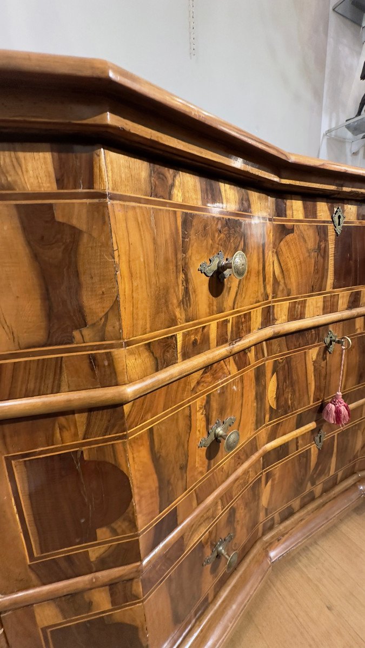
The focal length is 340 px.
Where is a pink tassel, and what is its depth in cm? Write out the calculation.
Location: (338, 402)
Opposite edges: (336, 424), (343, 339)
Span in pixels = √((343 - 336)² + (424 - 339)²) = 85 px
Physical span ≈ 14.4 cm
Distance from the camera = focal length × physical span / span in pixels = 340 × 14.4 / 85 = 57.6 cm
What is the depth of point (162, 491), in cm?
37.7
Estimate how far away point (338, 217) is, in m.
0.505
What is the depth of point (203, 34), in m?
0.681
